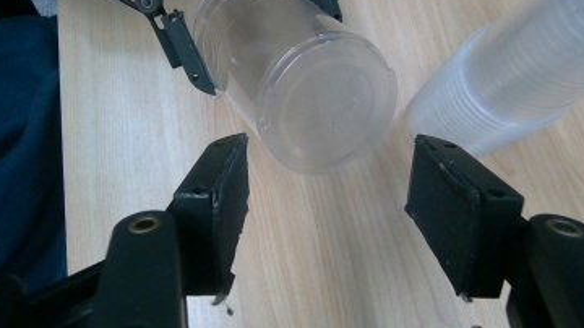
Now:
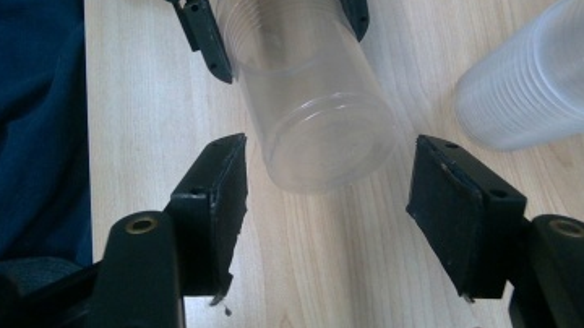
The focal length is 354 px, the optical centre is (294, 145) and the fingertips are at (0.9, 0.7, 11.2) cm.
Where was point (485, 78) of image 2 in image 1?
[428, 101]
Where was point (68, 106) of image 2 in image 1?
[43, 148]
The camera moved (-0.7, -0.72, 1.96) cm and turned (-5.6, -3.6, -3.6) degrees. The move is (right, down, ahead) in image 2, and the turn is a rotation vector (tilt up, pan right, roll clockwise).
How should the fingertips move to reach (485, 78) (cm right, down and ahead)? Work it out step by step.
Same point in image 1: (428, 101)
Lens distortion: small
Without the rotation = (428, 101) rotated by (5.6, 3.6, 3.6) degrees = (460, 73)
Disparity in x = 460 − 485 = -25 px
Pixels from centre = 460 − 294 = 166 px
Depth = (focal length × move right − pixels from centre × move ahead) / disparity = (354 × (-0.7) − 166 × 1.96) / (-25) = (-247.8 − 325.36) / (-25) = -573.16 / (-25) = 22.9 cm
Right of the camera ≈ 12.5 cm
Down from the camera ≈ -4.4 cm
From the fingertips = (right, down, depth) − fingertips = (12.5, -4.4, 22.9) − (0.9, 0.7, 11.2) = (11.6, -5.1, 11.7) cm
Would the fingertips close on that exact spot? no
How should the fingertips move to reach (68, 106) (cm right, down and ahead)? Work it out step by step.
Same point in image 1: (43, 148)
Lens distortion: small
Without the rotation = (43, 148) rotated by (5.6, 3.6, 3.6) degrees = (75, 99)
Disparity in x = 75 − 68 = 7 px, too small to triangulate
Depth ≈ 27.6 cm
Right of the camera ≈ -17.8 cm
Down from the camera ≈ -3.1 cm
From the fingertips = (right, down, depth) − fingertips = (-17.8, -3.1, 27.6) − (0.9, 0.7, 11.2) = (-18.7, -3.8, 16.4) cm
Would the fingertips close on that exact spot? no
